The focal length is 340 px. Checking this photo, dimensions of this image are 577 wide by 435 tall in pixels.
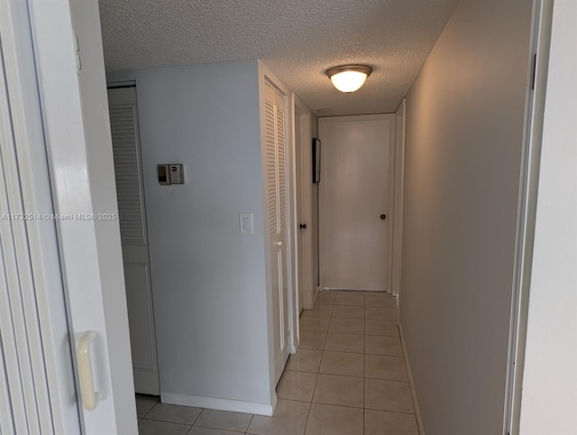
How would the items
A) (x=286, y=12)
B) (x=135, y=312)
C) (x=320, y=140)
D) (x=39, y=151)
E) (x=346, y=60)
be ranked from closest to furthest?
(x=39, y=151) → (x=286, y=12) → (x=346, y=60) → (x=135, y=312) → (x=320, y=140)

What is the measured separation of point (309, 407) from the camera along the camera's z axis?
7.30 feet

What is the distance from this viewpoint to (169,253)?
2.19m

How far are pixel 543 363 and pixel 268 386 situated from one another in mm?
1736

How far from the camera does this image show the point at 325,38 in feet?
5.22

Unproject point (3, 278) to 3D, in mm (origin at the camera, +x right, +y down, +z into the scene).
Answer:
(-458, 98, 550)

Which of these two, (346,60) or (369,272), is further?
(369,272)

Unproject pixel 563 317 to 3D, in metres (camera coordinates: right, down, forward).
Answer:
(0.57, 0.21, 0.72)

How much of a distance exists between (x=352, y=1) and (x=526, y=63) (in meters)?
0.76

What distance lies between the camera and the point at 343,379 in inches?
98.7

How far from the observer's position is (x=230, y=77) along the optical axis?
1960 millimetres

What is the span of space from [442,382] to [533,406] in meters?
0.83

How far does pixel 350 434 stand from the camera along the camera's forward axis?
1993 millimetres

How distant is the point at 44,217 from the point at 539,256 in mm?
942

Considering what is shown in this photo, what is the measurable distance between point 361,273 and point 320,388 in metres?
2.03

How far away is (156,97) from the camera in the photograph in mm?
2066

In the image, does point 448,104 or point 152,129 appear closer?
point 448,104

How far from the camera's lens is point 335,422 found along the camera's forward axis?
2.09 metres

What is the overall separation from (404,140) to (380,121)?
972 millimetres

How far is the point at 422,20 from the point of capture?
4.63ft

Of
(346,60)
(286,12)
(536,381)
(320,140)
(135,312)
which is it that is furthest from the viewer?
(320,140)

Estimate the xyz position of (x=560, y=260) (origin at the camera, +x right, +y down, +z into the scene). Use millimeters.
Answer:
(556, 88, 700)
